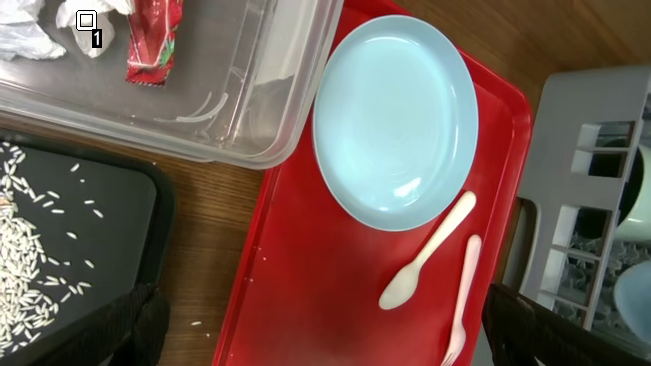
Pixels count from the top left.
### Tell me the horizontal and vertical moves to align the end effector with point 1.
Before approaching point 1, the arm must first move 13 centimeters left and 7 centimeters up.

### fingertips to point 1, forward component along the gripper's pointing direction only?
Measured along the approach axis, the fingertips are short of point 1 by 13 centimeters.

